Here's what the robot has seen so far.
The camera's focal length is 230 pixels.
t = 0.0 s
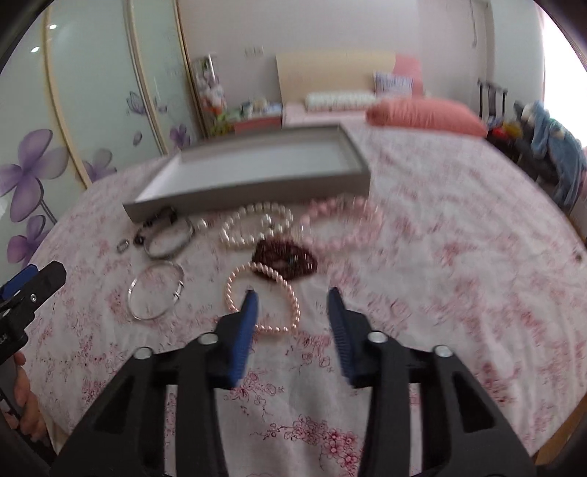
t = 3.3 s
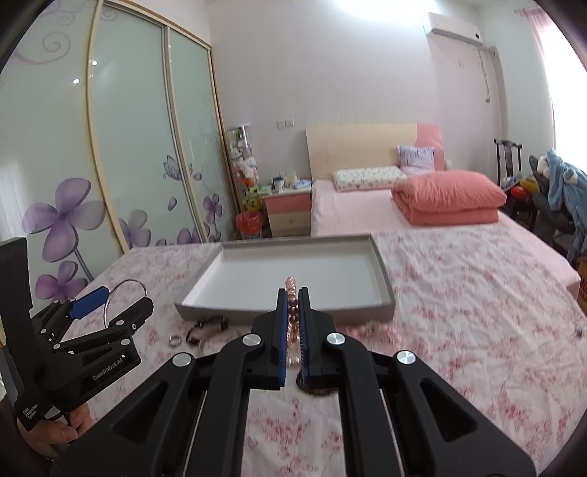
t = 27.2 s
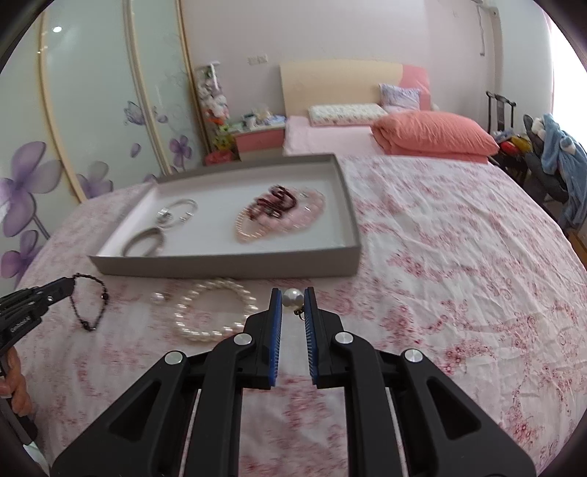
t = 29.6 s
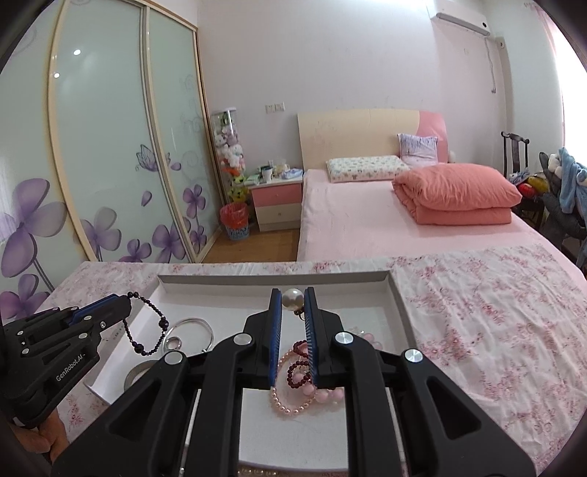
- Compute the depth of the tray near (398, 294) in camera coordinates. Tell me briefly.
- Close to 21.7 centimeters.
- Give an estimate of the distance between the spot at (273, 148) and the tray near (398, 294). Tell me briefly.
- roughly 208.0 centimeters
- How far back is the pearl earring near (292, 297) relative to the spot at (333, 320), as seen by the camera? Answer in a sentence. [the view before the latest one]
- It's 3.1 centimeters deeper.
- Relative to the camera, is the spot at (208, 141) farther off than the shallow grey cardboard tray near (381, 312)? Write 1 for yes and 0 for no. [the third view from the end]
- 1
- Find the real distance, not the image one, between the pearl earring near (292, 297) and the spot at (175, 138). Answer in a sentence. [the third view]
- It comes to 194.5 centimeters.
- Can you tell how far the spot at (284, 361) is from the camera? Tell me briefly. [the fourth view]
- About 19.4 centimeters from the camera.
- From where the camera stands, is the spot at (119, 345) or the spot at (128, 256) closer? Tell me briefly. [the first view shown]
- Looks like the spot at (119, 345).
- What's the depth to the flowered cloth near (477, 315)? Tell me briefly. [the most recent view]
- About 19.2 centimeters from the camera.
